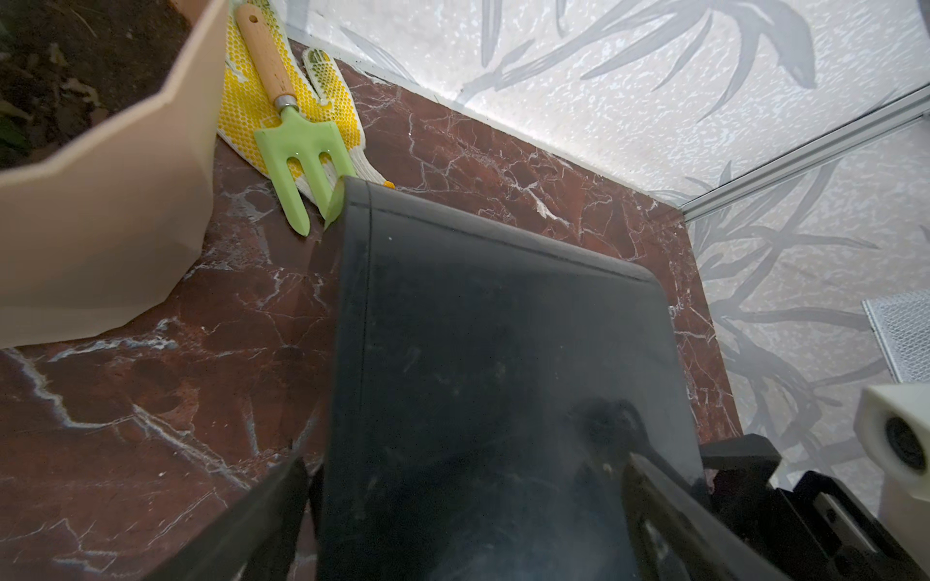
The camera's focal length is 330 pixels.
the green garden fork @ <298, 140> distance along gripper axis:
0.243 meters
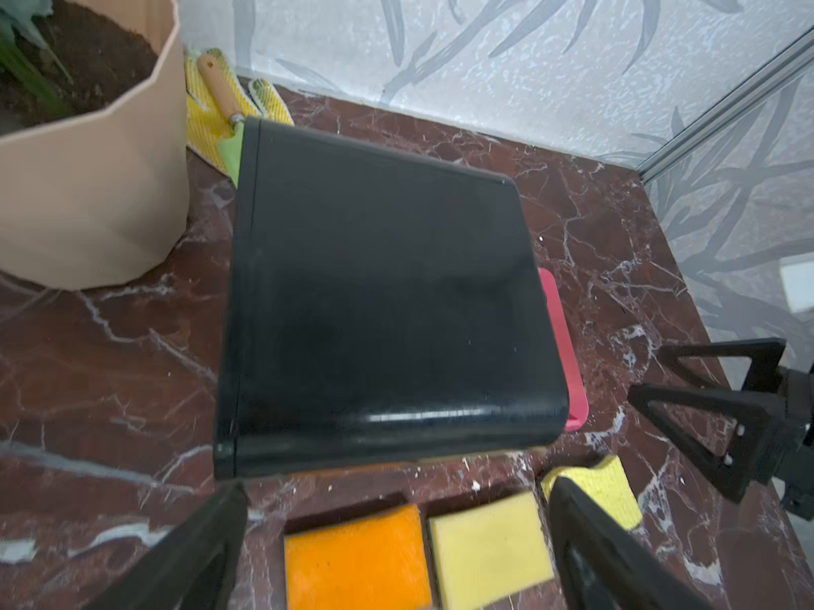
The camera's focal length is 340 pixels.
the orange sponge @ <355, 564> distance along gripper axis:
0.095 meters
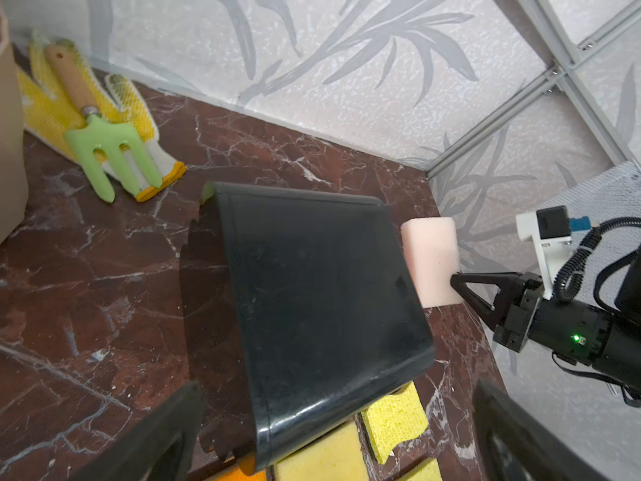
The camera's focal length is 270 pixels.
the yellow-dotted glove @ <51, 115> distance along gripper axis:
0.277 meters
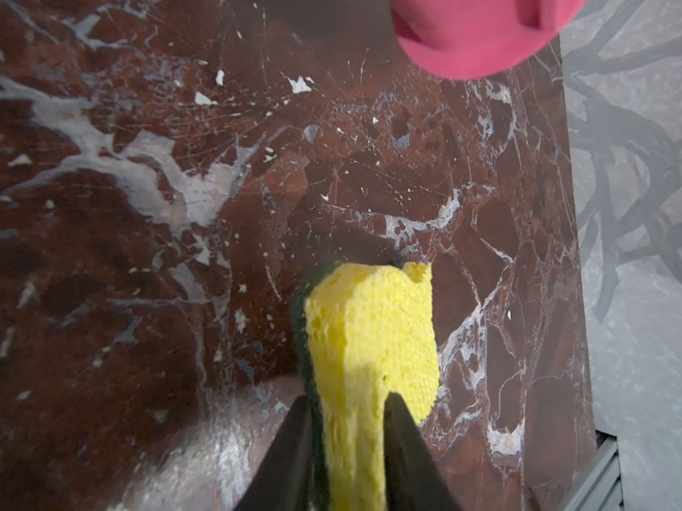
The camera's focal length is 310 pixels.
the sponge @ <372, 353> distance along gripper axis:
0.011 meters
